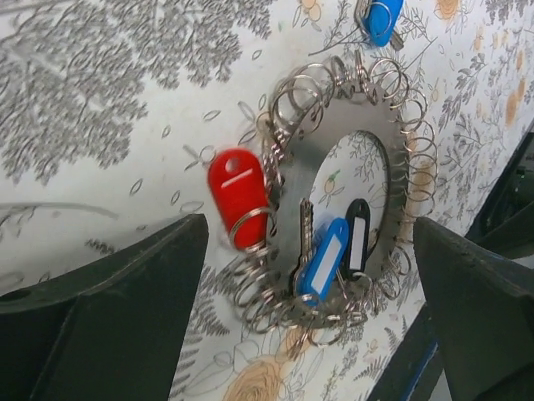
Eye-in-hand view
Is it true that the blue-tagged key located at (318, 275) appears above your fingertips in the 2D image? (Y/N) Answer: N
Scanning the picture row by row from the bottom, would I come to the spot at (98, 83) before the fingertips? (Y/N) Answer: N
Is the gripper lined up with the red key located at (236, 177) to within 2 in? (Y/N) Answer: Y
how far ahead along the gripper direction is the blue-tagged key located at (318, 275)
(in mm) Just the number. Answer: 5
